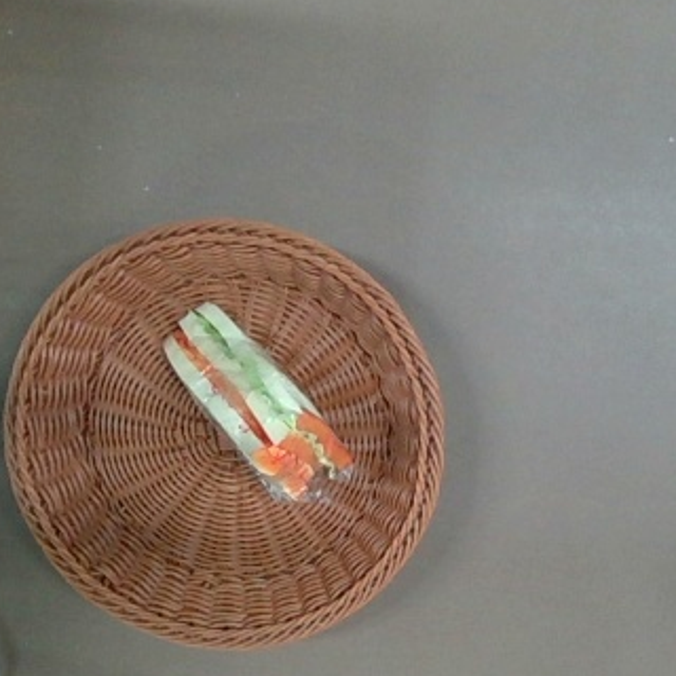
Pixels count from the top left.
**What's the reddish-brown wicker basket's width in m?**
Maybe 0.288 meters.

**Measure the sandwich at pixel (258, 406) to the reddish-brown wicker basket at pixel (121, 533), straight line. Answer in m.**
I get 0.145 meters.

